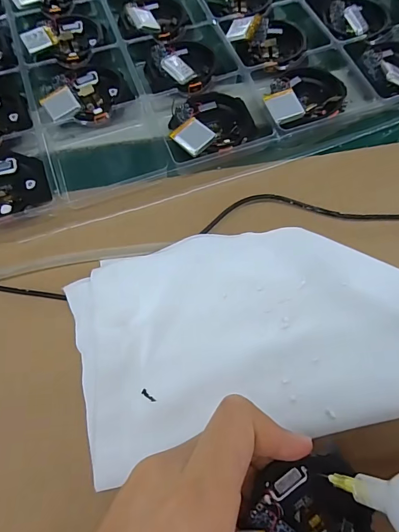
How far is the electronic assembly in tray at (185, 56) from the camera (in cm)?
26.5
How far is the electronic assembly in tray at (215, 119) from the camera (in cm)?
25.0
